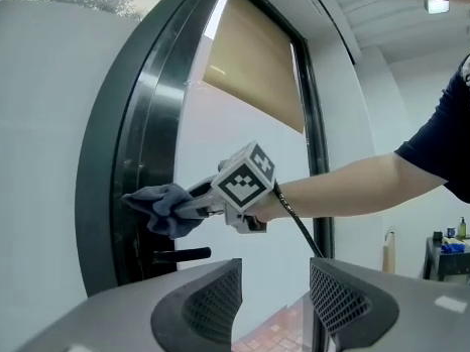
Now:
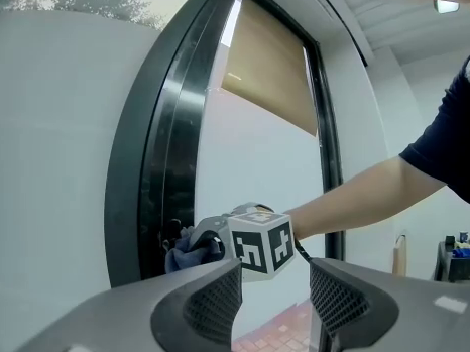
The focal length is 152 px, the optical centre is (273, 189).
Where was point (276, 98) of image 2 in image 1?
[262, 93]
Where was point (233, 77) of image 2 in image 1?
[216, 70]
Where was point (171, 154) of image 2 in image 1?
[146, 153]
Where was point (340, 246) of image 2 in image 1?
[329, 245]
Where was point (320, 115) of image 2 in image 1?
[307, 112]
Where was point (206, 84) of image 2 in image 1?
[186, 77]
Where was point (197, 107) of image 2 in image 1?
[175, 101]
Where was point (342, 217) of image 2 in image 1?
moved
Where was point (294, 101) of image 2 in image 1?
[280, 97]
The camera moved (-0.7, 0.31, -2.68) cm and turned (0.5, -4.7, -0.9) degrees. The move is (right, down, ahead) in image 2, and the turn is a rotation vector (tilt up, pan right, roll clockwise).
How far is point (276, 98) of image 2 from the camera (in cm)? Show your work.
In image 1: (262, 93)
Lens distortion: too large to triangulate
Depth ≈ 60.3 cm
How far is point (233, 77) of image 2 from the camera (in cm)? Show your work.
In image 1: (216, 70)
Lens distortion: too large to triangulate
Depth ≈ 45.6 cm
